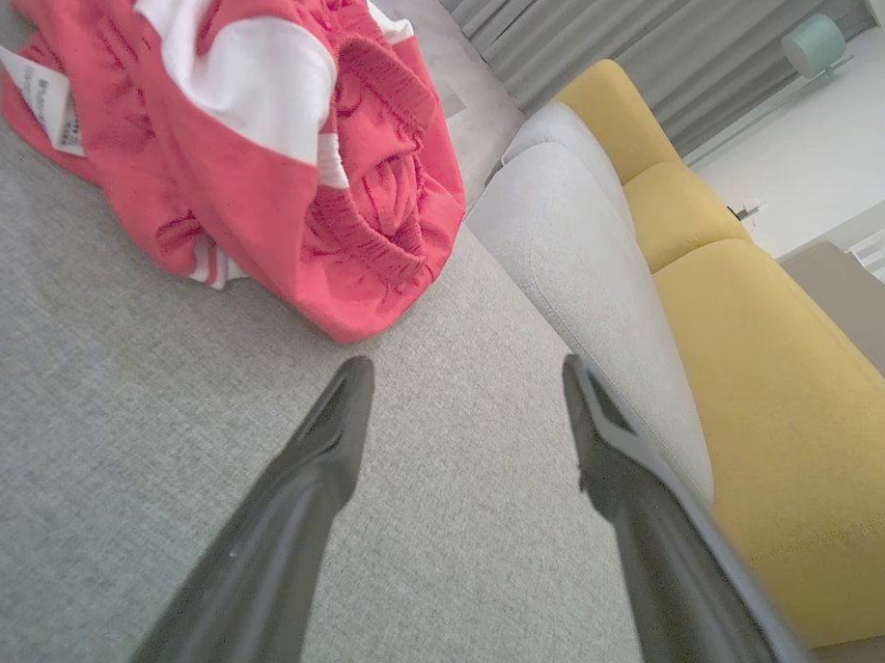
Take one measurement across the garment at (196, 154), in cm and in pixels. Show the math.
Actual size ≈ 19.7 cm
Endpoints: (46, 154), (453, 154)
Size in pixels = 453 - 46 = 407 px
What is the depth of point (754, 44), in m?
3.004
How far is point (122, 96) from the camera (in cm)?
15.4
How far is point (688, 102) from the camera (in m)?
3.246
